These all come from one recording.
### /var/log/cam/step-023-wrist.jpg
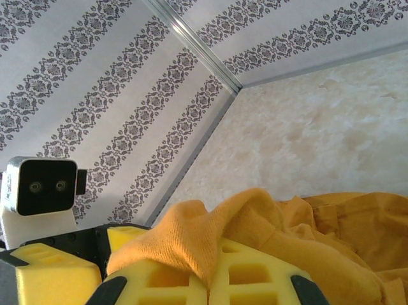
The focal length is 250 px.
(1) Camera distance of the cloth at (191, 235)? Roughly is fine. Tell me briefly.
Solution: 7 cm from the camera.
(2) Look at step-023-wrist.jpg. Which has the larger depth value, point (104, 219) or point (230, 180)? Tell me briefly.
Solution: Farther: point (104, 219)
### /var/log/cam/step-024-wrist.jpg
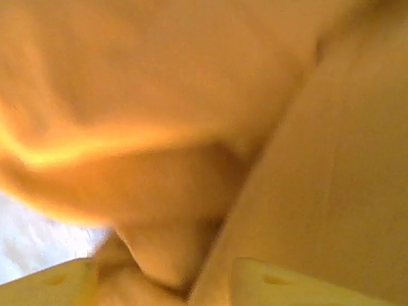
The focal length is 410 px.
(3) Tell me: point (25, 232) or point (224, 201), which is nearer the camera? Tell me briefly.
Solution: Point (224, 201).
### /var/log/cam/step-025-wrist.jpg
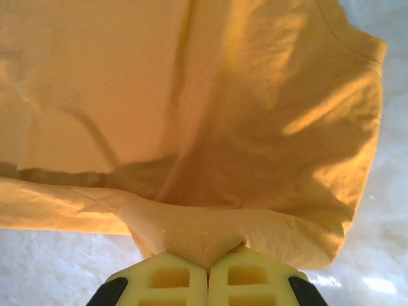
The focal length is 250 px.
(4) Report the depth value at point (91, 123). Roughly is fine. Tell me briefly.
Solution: 31 cm or so.
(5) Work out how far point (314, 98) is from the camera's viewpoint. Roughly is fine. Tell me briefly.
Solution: 22 cm or so.
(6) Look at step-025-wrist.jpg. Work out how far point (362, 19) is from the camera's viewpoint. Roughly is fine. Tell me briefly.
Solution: About 21 cm.
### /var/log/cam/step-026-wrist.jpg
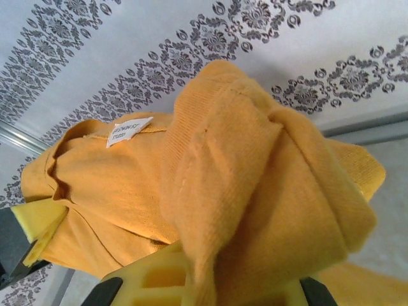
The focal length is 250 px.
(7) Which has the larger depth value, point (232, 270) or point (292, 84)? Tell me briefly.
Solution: Probably point (292, 84).
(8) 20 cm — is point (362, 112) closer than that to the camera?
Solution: No.
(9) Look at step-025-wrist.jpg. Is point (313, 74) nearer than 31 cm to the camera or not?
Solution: Yes.
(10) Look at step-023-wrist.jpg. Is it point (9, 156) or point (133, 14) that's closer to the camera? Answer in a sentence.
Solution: The nearer one is point (9, 156).
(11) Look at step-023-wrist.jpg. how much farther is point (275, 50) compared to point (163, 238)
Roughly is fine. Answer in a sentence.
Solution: It's 63 cm farther away.
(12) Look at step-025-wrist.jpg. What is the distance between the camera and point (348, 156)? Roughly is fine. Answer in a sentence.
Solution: The camera is 21 cm from point (348, 156).
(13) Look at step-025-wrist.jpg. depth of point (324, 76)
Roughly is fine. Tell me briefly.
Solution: Looks like 22 cm.
